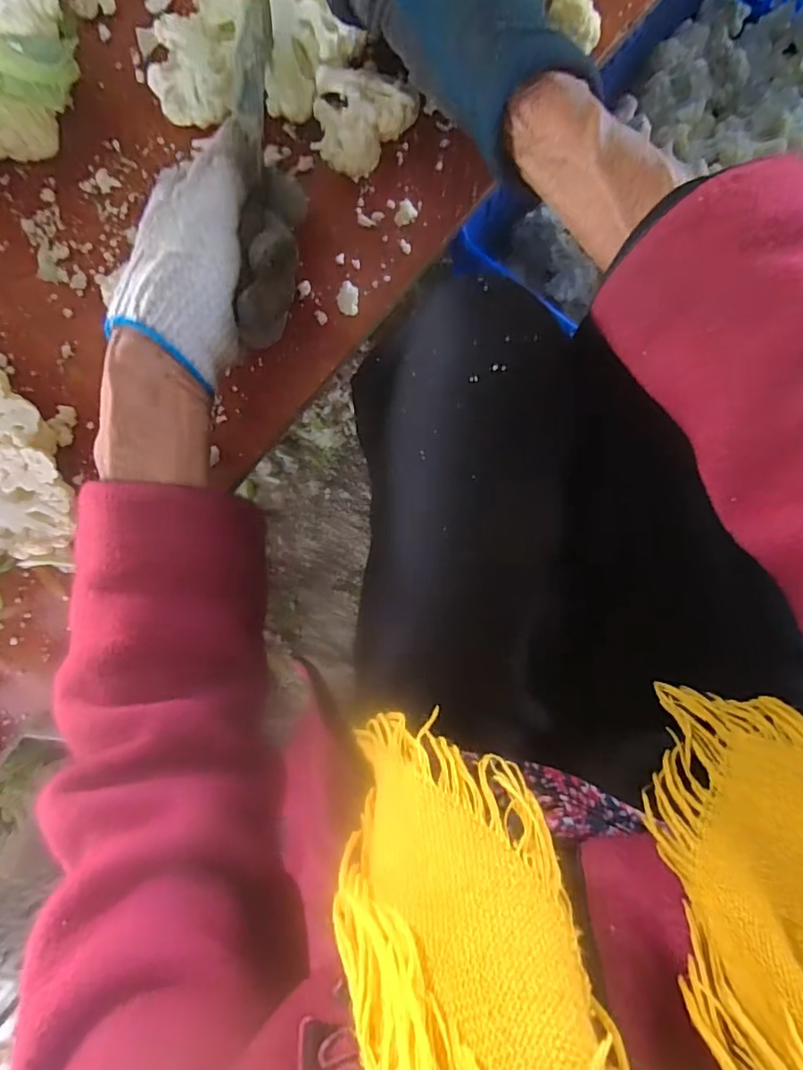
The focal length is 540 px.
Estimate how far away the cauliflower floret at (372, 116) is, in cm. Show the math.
Edges: (356, 69), (356, 182)
Physical size ≈ 6.5 cm
Size in the image = 182 - 69 = 113 px
Distance from the camera = focal length × physical size / size in the image = 540 × 6.5 / 113 = 31.1 cm
